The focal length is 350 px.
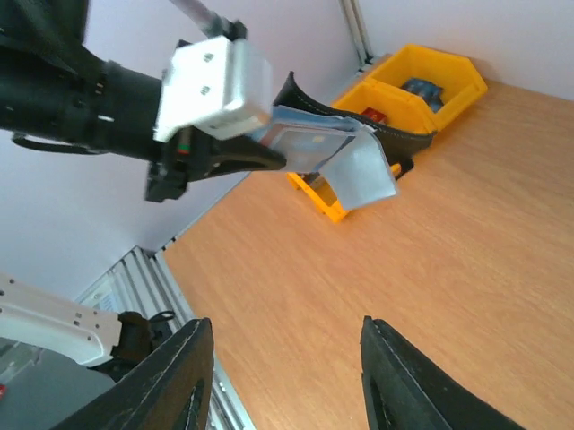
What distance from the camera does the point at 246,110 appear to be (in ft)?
0.589

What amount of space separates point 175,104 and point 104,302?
696mm

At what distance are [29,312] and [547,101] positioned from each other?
0.804 m

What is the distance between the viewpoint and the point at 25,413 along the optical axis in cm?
67.1

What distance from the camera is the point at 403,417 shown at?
66 mm

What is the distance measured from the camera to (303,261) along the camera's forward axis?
23.88 inches

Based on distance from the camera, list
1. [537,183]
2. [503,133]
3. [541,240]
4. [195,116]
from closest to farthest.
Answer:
[195,116]
[541,240]
[537,183]
[503,133]

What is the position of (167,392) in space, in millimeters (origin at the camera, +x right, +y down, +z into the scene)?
(-21, 32, 62)

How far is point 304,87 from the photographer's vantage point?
84.7 cm

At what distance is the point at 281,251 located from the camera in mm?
638

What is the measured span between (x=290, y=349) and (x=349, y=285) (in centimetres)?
13.2

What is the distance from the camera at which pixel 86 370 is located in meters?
0.665

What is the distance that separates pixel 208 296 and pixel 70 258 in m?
0.331

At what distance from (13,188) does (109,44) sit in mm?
304

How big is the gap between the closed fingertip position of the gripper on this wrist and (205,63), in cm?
14.9

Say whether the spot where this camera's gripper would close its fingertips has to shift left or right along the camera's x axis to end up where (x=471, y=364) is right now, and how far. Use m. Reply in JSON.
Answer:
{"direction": "right", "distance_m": 0.225}

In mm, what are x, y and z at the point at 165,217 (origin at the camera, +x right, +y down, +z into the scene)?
(-276, 11, 816)

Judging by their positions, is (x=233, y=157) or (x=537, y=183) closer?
(x=233, y=157)

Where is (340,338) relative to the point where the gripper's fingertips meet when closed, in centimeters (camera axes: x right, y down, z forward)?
(8.0, 14.7, 41.1)

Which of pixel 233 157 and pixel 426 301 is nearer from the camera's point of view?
pixel 233 157

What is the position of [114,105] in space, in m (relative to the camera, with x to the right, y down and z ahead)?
(-0.103, -0.065, 0.213)

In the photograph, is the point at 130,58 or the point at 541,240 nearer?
the point at 541,240

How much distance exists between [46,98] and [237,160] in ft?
0.411

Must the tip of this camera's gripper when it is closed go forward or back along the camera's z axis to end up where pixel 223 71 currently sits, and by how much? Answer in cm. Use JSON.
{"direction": "forward", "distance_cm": 7.9}

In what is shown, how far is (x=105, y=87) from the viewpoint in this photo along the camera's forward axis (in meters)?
0.211

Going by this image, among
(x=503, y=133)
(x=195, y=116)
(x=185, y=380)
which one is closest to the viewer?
(x=185, y=380)

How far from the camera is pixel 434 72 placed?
0.679 meters
